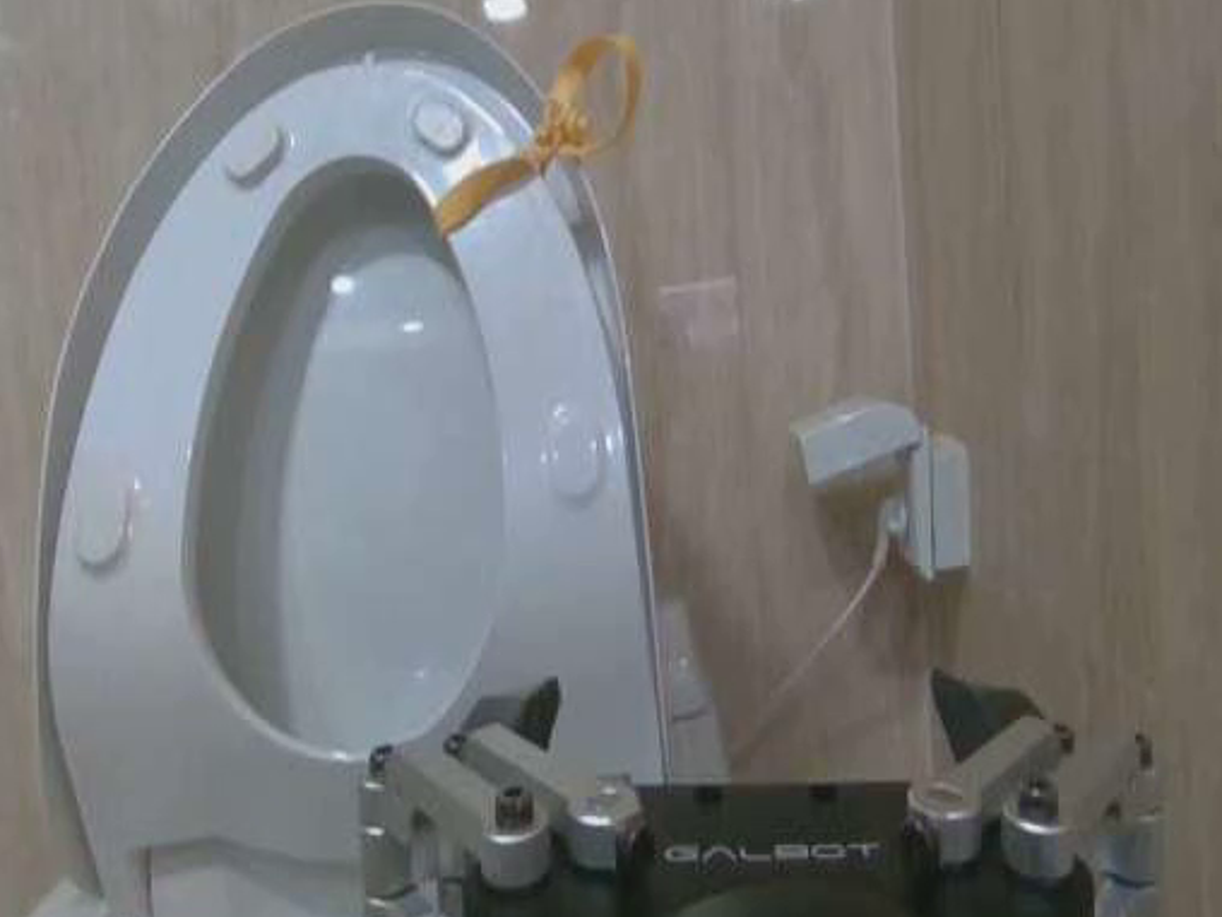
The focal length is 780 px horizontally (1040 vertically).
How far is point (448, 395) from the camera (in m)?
0.56
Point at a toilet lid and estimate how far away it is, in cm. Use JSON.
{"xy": [345, 497], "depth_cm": 54.9}
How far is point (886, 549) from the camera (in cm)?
79.0
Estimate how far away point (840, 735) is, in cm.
79.3
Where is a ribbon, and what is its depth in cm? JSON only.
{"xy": [564, 135], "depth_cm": 53.7}
